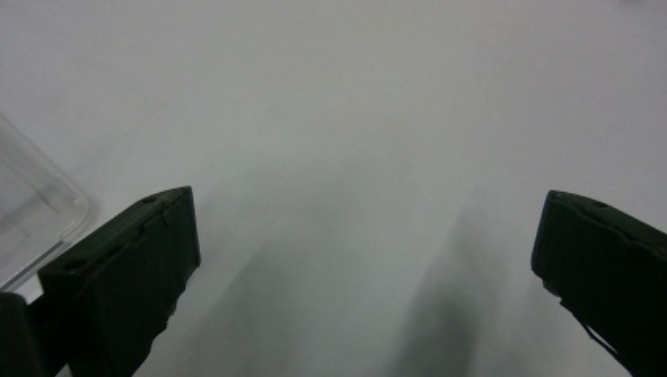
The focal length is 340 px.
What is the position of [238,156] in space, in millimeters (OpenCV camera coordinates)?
(-37, -13, 135)

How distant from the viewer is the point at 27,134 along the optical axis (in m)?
0.13

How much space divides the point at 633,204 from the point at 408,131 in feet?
0.32

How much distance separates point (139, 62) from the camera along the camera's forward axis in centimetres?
15.7

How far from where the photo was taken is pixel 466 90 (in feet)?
0.55

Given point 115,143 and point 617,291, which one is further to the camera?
point 115,143

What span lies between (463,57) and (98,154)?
17.8cm

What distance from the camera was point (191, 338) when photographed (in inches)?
3.93

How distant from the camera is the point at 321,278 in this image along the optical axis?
0.11 meters

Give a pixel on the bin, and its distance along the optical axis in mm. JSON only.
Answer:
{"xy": [36, 225], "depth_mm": 113}

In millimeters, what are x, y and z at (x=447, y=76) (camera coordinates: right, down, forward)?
(59, -57, 172)

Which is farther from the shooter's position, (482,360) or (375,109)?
(375,109)

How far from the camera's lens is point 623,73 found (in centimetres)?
18.8

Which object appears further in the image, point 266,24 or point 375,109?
point 266,24

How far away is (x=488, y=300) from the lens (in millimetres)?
115

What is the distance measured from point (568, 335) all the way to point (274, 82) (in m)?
0.15

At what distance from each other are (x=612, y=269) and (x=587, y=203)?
0.63 inches

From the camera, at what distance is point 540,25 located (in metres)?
0.20
